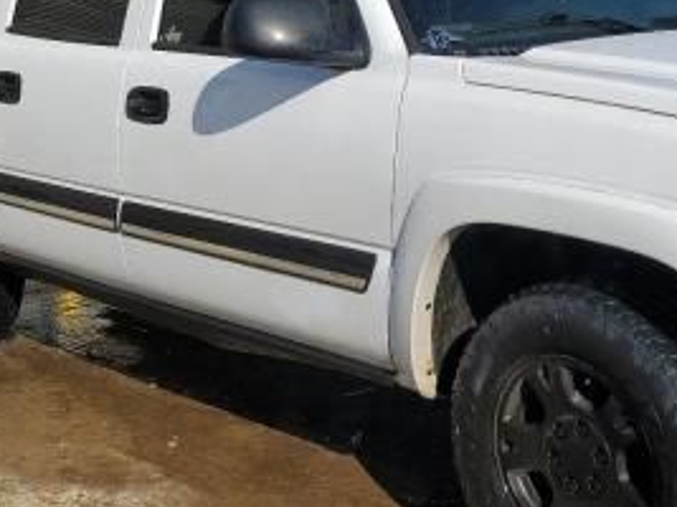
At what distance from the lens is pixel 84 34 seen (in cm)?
478

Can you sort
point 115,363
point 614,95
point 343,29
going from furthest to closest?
point 115,363
point 343,29
point 614,95

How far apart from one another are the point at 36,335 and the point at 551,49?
355 cm

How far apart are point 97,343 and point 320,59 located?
113 inches

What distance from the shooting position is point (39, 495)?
4544mm

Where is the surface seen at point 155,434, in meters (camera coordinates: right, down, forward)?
(-0.64, 0.64, 5.08)

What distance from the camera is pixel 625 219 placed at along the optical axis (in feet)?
10.1

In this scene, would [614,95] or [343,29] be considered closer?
[614,95]

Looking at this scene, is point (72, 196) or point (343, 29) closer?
point (343, 29)

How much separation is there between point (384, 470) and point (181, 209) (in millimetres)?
1109

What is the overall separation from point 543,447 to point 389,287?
0.61 metres

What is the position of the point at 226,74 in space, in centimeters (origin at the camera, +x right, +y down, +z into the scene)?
(-32, -52, 411)

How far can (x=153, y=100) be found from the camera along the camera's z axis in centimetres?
439

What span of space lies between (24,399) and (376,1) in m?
2.51

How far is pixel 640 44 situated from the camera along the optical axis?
145 inches

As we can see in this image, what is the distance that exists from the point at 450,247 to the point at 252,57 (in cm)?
77

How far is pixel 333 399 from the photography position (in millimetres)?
5450

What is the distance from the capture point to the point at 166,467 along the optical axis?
15.6ft

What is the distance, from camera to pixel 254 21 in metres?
3.59

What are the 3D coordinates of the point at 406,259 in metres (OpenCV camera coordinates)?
(0.18, 0.02, 3.63)

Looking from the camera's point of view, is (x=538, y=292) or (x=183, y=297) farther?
(x=183, y=297)

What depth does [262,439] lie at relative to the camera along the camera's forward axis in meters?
5.00

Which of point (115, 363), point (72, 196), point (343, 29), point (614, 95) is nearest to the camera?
point (614, 95)
